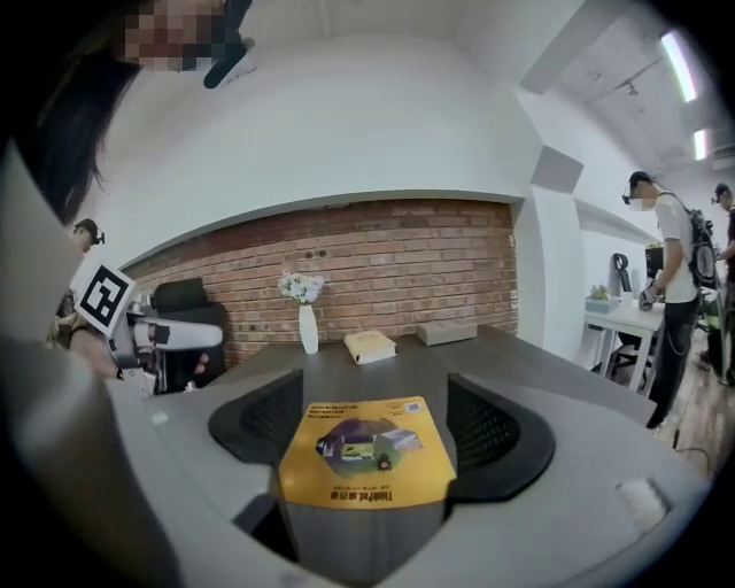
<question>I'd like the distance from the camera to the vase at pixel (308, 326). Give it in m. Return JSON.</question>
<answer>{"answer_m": 0.695}</answer>
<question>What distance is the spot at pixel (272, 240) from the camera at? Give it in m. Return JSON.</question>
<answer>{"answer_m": 0.811}</answer>
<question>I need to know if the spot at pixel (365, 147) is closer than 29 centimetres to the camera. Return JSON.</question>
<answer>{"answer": false}</answer>
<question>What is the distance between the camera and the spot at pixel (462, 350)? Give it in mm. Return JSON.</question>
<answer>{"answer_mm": 583}</answer>
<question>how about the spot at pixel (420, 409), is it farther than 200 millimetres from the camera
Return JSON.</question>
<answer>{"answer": true}</answer>
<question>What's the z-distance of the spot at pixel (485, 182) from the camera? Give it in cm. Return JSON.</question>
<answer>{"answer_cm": 64.0}</answer>
